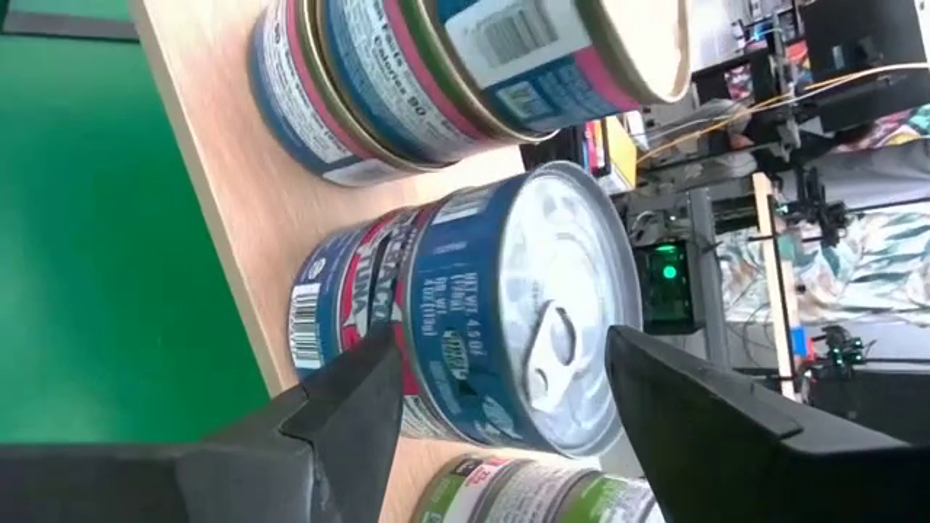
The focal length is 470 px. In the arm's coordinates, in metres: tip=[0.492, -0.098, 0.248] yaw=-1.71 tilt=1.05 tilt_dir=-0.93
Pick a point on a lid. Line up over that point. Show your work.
Lid: at (570, 282)
Going straight down, the gripper lands at: (516, 343)
Gap right in the picture ≈ 0.022 m
Gap up in the picture ≈ 0.018 m
Picture right, in the arm's axes = (cos(yaw), sin(yaw)) = (cos(-1.71), sin(-1.71)) = (-0.139, -0.990)
Picture up, in the arm's axes = (-sin(yaw), cos(yaw)) = (0.990, -0.139)
Move = gap right × picture right + gap up × picture up = 0.022 × (-0.139, -0.990) + 0.018 × (0.990, -0.139) = (0.015, -0.024) m
New position = tip + move = (0.492, -0.098) + (0.015, -0.024) = (0.507, -0.122) m
Distance to move = √(0.015² + (-0.024)²) = 0.028 m
Lined up already (within 0.02 m)? 0.028 ≥ 0.02, so no
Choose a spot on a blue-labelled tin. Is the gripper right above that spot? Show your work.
Blue-labelled tin: at (520, 284)
Going straight down, the gripper lands at: (516, 343)
Gap right in the picture ≈ -0.001 m
Gap up in the picture ≈ 0.014 m
Picture right, in the arm's axes = (cos(yaw), sin(yaw)) = (cos(-1.71), sin(-1.71)) = (-0.139, -0.990)
Picture up, in the arm's axes = (-sin(yaw), cos(yaw)) = (0.990, -0.139)
Move = gap right × picture right + gap up × picture up = -0.001 × (-0.139, -0.990) + 0.014 × (0.990, -0.139) = (0.014, -0.001) m
New position = tip + move = (0.492, -0.098) + (0.014, -0.001) = (0.506, -0.099) m
Distance to move = √(0.014² + (-0.001)²) = 0.014 m
Lined up (within 0.02 m)? 0.014 < 0.02, so yes
